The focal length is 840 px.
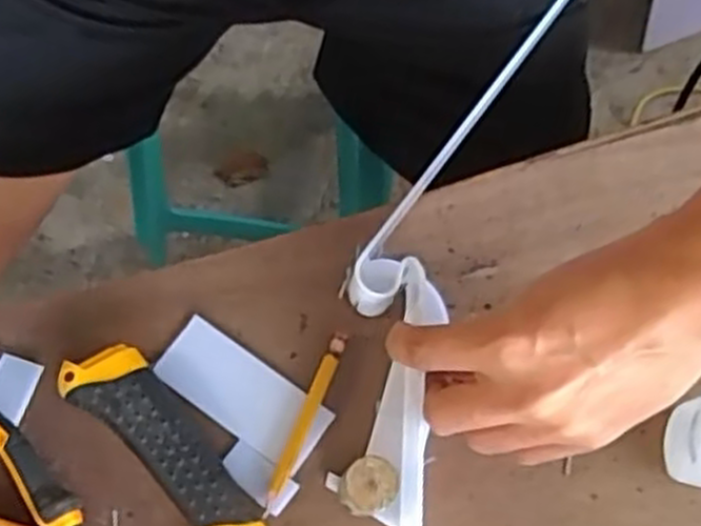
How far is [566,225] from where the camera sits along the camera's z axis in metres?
0.478

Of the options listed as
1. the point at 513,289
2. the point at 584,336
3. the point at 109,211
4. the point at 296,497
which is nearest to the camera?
the point at 584,336

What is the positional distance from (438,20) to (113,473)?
0.349 metres

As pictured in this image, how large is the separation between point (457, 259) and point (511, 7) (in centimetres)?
19.2

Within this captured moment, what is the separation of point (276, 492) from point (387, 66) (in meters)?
0.404

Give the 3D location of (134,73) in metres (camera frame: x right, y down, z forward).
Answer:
(-0.143, -0.125, 0.555)

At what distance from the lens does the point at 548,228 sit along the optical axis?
476mm

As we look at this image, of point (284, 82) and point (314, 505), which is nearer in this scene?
point (314, 505)

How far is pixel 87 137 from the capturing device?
0.563 metres

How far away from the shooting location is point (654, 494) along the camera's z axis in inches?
17.06

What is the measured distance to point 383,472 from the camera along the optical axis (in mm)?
375

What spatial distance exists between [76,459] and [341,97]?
404mm

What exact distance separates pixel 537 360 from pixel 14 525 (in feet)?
0.825

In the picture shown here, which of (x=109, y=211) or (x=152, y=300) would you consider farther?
(x=109, y=211)

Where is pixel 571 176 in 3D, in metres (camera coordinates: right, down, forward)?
(0.125, -0.049, 0.490)

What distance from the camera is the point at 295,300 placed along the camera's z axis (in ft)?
1.491

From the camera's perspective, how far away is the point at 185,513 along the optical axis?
400 mm

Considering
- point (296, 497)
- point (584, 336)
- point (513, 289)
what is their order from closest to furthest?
point (584, 336) < point (296, 497) < point (513, 289)

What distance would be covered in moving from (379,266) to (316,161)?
2.852 feet

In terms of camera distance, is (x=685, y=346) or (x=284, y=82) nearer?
(x=685, y=346)

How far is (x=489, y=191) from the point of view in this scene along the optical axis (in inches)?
19.11

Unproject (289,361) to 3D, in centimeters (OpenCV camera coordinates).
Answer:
(-3.2, 5.2, 44.4)

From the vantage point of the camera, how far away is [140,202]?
112.1 centimetres
